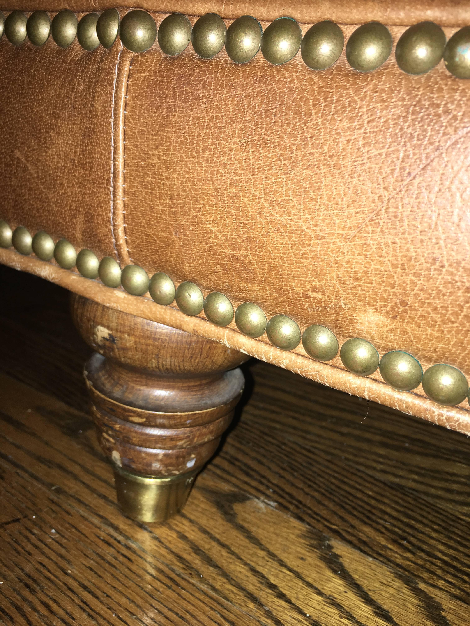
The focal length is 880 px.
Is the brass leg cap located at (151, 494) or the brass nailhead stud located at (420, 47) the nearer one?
brass nailhead stud
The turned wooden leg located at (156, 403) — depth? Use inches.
15.3
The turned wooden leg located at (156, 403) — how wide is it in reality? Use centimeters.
8.8
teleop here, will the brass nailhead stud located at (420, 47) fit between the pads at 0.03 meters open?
yes
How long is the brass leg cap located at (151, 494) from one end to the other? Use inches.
1.4
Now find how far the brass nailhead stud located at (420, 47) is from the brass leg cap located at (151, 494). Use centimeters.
24.5
